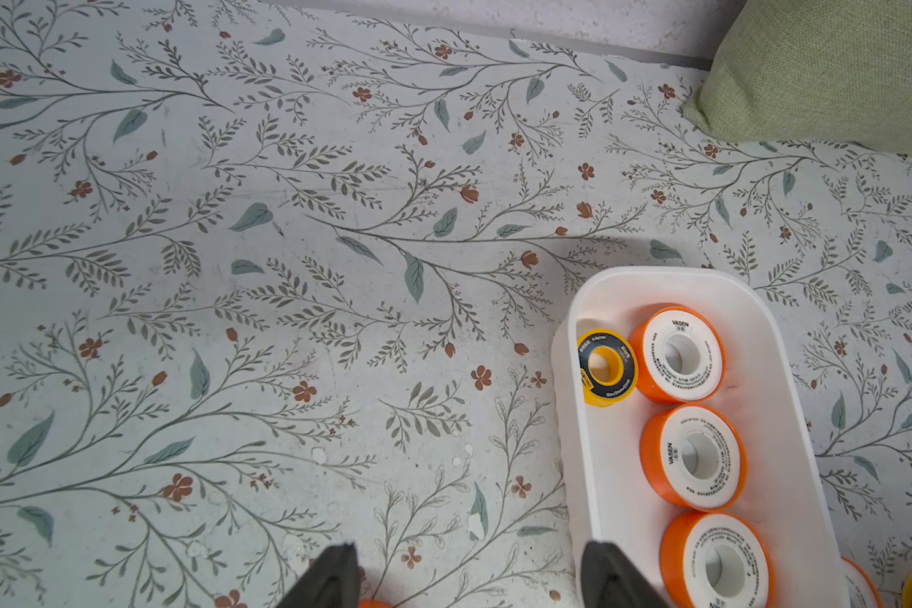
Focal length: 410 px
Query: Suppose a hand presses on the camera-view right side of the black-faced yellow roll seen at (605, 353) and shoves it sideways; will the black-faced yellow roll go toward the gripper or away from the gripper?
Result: toward the gripper
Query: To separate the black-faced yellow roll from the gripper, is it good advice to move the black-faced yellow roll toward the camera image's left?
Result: no
